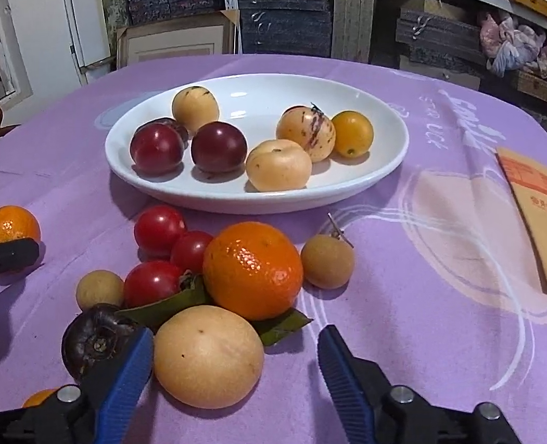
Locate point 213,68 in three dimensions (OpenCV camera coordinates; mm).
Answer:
(-105, -295, 553)

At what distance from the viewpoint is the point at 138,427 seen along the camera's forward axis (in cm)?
10.8

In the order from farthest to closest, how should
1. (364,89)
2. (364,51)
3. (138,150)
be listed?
(364,51) > (364,89) > (138,150)

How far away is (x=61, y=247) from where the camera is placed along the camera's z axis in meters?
0.190

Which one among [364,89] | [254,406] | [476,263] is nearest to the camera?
[254,406]

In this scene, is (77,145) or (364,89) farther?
(364,89)

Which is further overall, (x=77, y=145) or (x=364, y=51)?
(x=364, y=51)

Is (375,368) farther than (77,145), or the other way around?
(77,145)

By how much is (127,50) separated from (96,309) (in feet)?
5.281

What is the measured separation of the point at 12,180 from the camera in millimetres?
277

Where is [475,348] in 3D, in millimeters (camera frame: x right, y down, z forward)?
(109, 62, 135)

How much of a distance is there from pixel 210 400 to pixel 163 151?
0.173 meters

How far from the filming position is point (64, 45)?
108.6cm

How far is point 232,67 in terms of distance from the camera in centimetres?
53.8

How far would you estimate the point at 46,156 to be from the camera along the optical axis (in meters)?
0.313

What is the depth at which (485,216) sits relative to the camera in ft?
0.706

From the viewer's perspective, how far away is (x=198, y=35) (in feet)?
3.932

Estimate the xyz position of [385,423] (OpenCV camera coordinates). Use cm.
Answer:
(2.8, 4.6, 6.1)

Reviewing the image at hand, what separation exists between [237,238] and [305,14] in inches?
52.33

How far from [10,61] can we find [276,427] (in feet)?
5.250

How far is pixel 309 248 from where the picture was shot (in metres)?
0.162

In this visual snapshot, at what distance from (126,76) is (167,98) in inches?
14.96

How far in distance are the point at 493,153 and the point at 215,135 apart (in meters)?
0.312
